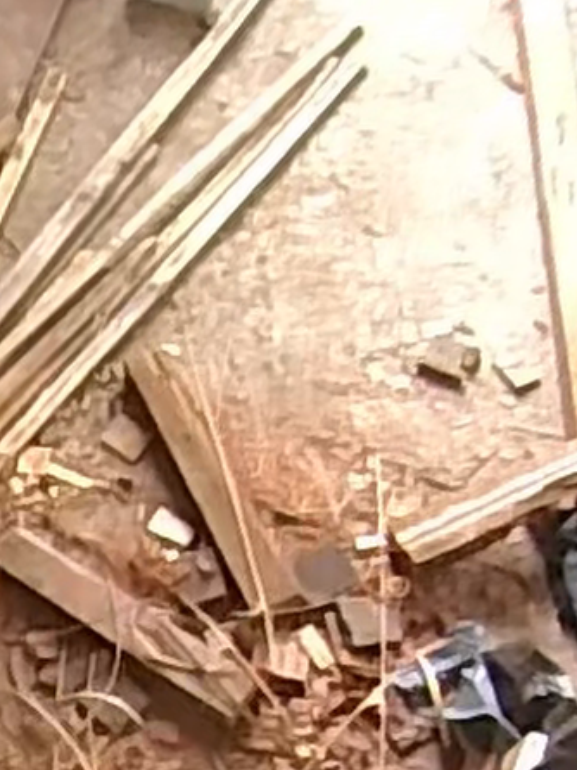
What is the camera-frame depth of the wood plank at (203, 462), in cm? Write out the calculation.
Edge pixels: (141, 346), (281, 609)
True size parallel to the image plane ~ 36.1 cm
Size in pixels = sqrt((281 - 141)**2 + (609 - 346)**2) = 298 px
Focal length ~ 1350 px
Depth = focal length * true size / size in pixels = 1350 * 36.1 / 298 = 163.5 cm
